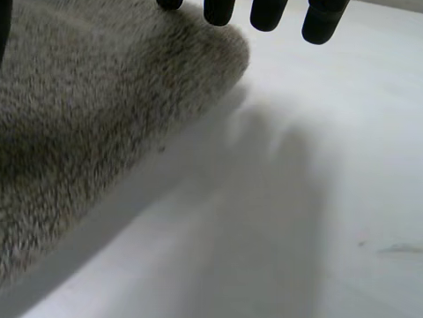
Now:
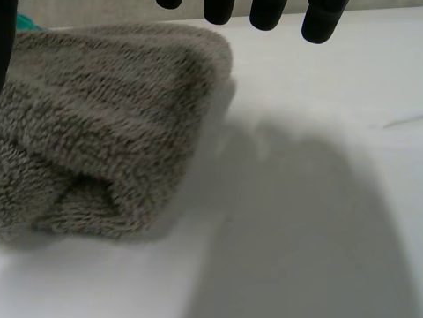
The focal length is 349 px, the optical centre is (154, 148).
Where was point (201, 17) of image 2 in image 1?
out of view
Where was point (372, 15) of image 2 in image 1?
out of view
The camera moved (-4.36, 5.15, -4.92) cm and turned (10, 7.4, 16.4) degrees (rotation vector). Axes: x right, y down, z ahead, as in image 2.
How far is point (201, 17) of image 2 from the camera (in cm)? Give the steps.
Match in image 1: out of view, so can't triangulate
Depth by eye ~ 71.5 cm
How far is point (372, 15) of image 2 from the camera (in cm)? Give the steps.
Match in image 1: out of view, so can't triangulate
Depth by eye ~ 53.1 cm
